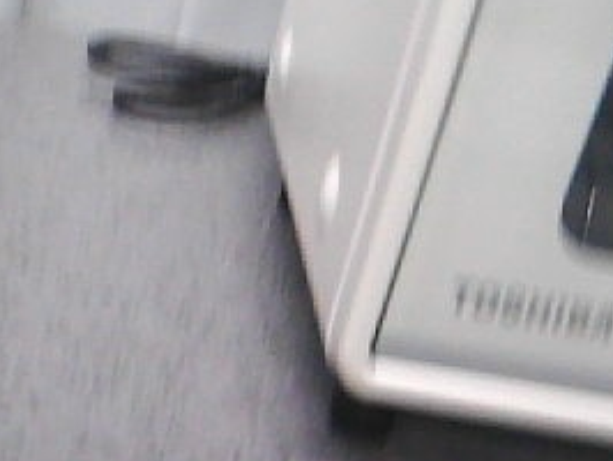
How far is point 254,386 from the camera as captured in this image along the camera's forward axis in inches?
12.23

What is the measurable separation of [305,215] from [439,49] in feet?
0.313

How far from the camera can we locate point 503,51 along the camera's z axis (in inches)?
9.60

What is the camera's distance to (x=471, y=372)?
271 millimetres

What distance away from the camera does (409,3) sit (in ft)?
0.836

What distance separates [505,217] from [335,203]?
5.1 cm

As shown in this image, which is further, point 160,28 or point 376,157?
point 160,28

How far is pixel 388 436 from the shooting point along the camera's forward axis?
30.2cm

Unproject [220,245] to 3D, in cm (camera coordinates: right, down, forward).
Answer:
(-3.0, 0.5, 38.9)

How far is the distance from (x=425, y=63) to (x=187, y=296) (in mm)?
135

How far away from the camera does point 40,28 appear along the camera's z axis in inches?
22.24

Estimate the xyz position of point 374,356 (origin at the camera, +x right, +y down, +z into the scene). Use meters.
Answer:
(0.016, 0.030, 0.268)

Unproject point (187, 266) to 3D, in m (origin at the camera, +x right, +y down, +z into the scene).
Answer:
(-0.039, 0.012, 0.368)

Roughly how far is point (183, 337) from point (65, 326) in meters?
0.034

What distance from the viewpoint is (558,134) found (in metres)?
0.252

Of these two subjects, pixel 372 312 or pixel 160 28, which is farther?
pixel 160 28

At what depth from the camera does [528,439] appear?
319 mm

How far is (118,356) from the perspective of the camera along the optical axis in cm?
30.9

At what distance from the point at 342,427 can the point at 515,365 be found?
0.170ft

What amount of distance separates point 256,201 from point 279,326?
9.7 centimetres
